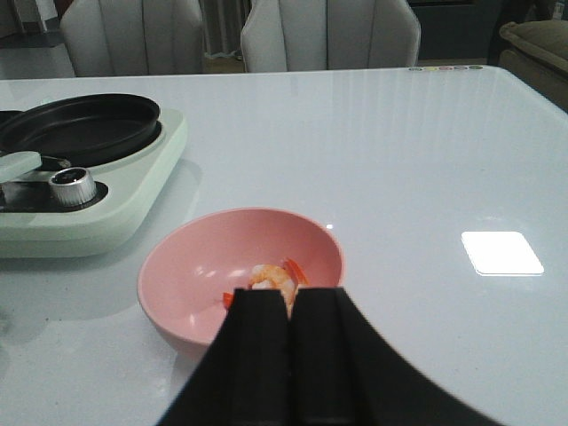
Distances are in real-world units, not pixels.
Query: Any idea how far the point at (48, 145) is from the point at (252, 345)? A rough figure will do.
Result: 19 in.
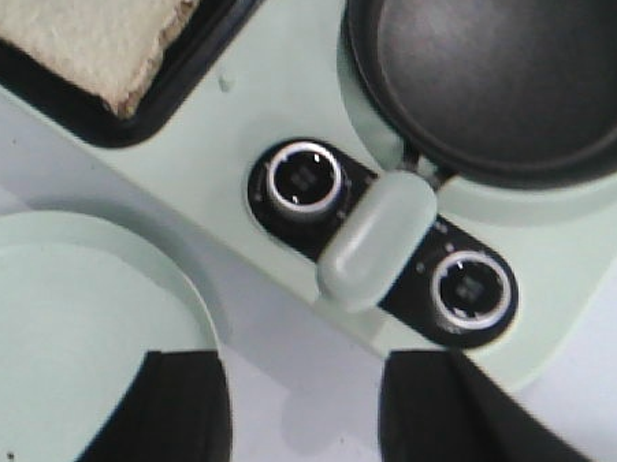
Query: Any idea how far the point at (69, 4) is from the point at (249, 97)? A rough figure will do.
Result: 4 in.
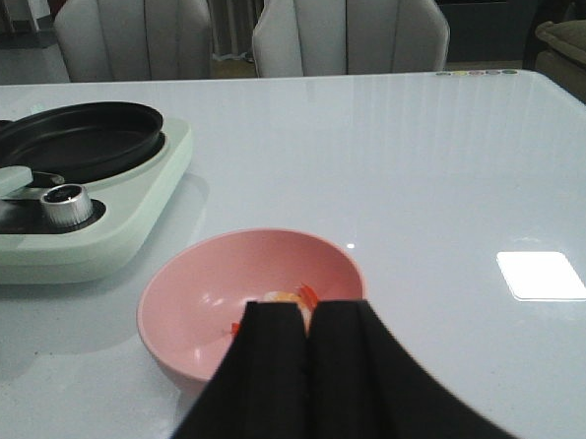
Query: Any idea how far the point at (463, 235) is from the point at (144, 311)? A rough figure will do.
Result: 11 in.
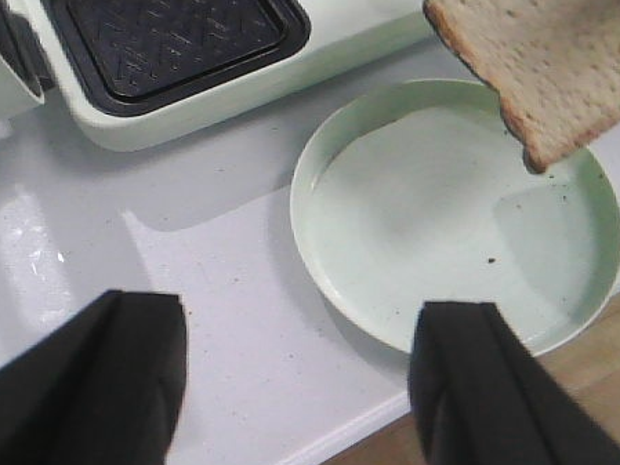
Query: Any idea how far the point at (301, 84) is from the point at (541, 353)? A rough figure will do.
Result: 8 in.
